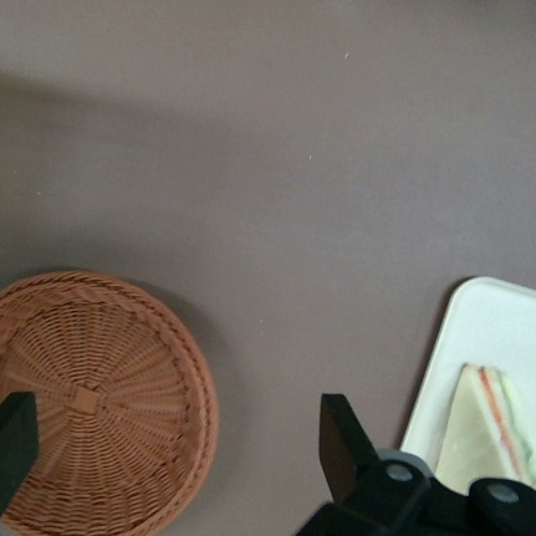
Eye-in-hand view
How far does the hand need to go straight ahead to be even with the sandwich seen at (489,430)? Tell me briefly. 0.277 m in the pointing direction.
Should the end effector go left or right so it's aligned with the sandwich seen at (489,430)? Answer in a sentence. Pretty sure it's right.
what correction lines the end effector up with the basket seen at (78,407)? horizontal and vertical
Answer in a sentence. Move 0.141 m left and 0.188 m down to align with the basket seen at (78,407).
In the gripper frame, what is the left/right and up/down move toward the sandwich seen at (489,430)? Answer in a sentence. To line the gripper up with the sandwich seen at (489,430) in its own frame, it should move 0.278 m right and 0.178 m down.
